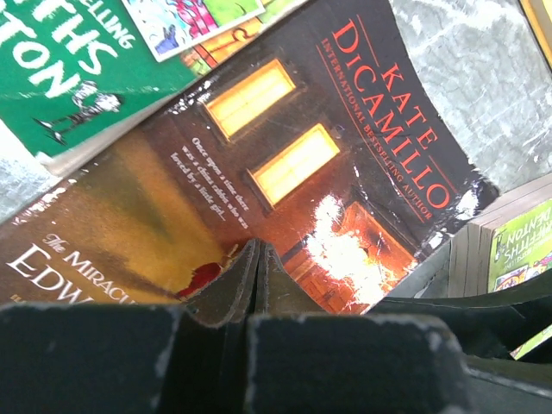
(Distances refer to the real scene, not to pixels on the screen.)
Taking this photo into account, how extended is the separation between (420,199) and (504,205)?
0.105 metres

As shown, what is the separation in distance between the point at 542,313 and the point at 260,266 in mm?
145

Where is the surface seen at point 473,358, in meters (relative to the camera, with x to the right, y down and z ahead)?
(0.076, 0.057, 0.127)

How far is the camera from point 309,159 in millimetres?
148

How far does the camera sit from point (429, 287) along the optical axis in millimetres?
244

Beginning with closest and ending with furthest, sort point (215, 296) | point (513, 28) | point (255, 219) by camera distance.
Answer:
point (215, 296) → point (255, 219) → point (513, 28)

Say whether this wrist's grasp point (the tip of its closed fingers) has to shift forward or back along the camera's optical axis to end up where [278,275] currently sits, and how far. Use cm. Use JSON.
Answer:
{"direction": "back", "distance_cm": 4.8}

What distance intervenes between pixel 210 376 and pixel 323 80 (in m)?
0.124

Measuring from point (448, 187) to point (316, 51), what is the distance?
99mm

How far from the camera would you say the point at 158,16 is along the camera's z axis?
11.4 centimetres

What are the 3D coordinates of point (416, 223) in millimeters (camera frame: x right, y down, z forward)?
(72, 7, 171)

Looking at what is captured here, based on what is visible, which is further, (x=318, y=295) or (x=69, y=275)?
(x=318, y=295)

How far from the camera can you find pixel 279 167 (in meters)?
0.144

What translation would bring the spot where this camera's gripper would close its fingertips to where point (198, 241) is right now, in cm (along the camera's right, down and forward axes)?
(-2.5, -0.5, -1.1)

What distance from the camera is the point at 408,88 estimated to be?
6.36 inches

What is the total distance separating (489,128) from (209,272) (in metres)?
0.203

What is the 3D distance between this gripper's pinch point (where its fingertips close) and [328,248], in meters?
0.033

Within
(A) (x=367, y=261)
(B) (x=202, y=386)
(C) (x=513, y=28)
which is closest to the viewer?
(B) (x=202, y=386)

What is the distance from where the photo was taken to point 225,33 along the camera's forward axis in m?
0.123

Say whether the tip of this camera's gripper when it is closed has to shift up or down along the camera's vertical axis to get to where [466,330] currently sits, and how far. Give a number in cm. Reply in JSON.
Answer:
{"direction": "down", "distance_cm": 4.2}

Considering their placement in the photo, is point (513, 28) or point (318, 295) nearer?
point (318, 295)

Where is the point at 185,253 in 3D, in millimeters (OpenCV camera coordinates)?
(-36, 18, 137)

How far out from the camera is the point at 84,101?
0.365ft

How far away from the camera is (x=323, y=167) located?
0.152 meters

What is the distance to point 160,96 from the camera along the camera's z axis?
11.9cm

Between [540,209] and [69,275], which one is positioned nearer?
[69,275]

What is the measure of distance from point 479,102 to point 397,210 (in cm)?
10.5
